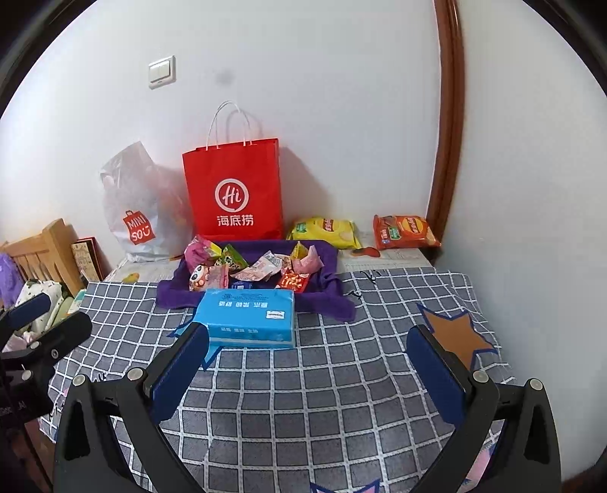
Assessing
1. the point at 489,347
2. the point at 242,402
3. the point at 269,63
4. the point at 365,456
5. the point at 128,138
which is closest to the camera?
the point at 365,456

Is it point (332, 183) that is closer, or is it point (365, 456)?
point (365, 456)

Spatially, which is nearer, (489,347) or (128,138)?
(489,347)

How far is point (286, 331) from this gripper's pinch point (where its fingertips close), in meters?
0.200

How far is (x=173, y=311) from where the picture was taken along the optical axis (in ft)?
1.294

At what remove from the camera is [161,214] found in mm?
486

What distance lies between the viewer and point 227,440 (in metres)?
0.210

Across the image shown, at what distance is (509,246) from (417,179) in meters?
0.346

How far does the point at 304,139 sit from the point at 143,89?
507 mm

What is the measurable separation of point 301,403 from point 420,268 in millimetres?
403

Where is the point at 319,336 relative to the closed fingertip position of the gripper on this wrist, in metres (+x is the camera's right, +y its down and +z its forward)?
(0.016, 0.091, 0.235)

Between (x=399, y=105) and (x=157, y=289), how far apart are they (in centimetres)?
73.5

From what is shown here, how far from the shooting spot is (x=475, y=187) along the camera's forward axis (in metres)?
0.470

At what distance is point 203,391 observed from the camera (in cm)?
26.6

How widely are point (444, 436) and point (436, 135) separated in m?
0.708

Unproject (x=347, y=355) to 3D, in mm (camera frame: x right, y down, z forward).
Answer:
(60, 148, 331)

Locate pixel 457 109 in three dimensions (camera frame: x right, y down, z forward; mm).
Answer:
(405, -403, 442)

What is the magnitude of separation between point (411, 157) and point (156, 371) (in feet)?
2.316

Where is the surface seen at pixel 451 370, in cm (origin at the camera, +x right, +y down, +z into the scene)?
(5.3, 4.1, 6.7)

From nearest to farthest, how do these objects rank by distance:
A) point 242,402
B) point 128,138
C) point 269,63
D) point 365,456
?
point 365,456
point 242,402
point 269,63
point 128,138

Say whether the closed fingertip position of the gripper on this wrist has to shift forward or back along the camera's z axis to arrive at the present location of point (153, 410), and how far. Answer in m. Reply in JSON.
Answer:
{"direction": "back", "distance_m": 0.078}

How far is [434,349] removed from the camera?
8.1 centimetres

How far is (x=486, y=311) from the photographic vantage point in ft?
1.429

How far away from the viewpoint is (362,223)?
27.21 inches

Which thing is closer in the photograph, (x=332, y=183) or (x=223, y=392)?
(x=223, y=392)

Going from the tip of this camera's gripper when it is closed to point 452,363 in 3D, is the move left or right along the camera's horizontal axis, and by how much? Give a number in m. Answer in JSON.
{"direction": "right", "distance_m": 0.054}

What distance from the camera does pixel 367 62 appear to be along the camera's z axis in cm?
42.7
